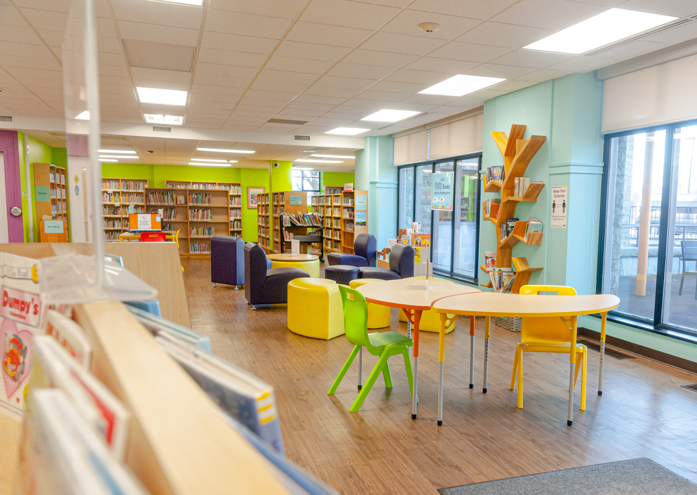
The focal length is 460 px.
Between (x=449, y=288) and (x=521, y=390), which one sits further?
(x=449, y=288)

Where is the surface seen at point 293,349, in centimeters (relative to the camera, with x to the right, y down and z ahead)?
(-56, 103, 463)

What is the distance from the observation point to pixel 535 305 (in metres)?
3.16

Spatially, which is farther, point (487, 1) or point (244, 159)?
point (244, 159)

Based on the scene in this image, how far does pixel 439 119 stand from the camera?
7.81 metres

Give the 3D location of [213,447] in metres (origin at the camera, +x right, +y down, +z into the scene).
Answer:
(-0.10, 0.15, 0.36)

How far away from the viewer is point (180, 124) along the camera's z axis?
808cm

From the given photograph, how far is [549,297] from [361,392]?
5.20ft

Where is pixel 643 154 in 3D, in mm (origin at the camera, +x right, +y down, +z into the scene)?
(3022, -949, 4719)

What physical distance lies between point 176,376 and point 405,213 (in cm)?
946

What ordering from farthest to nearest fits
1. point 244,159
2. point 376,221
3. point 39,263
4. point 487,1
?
point 244,159, point 376,221, point 487,1, point 39,263

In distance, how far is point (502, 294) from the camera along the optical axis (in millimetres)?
3631

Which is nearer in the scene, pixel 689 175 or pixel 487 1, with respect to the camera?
pixel 487 1

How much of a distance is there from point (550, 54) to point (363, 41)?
68.9 inches

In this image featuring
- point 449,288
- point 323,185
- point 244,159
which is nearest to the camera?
point 449,288

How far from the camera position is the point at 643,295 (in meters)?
4.91

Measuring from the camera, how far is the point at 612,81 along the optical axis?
15.8ft

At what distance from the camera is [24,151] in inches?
336

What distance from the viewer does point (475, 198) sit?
24.0ft

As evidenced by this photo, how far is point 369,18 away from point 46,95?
4.82m

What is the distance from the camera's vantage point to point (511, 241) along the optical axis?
5.64 meters

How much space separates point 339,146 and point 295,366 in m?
6.30

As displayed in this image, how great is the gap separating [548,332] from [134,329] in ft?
11.6
